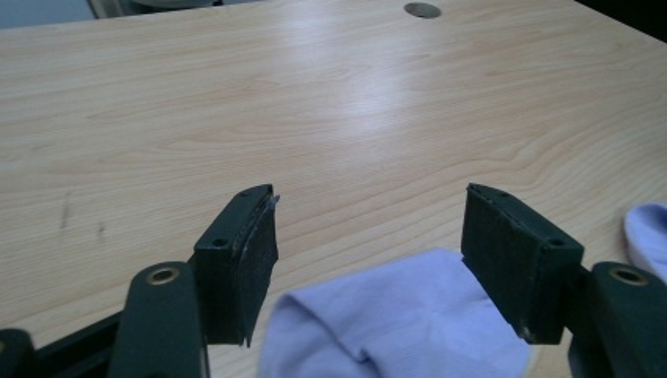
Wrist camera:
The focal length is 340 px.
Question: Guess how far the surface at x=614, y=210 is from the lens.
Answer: 238 mm

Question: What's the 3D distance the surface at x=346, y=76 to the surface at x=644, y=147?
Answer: 264 mm

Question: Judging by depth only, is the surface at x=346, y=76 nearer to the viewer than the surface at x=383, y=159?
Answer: Nope

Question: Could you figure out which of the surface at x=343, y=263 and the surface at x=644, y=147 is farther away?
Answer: The surface at x=644, y=147

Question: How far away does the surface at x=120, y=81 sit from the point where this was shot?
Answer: 303 mm

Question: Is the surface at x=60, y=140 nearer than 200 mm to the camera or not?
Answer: Nope

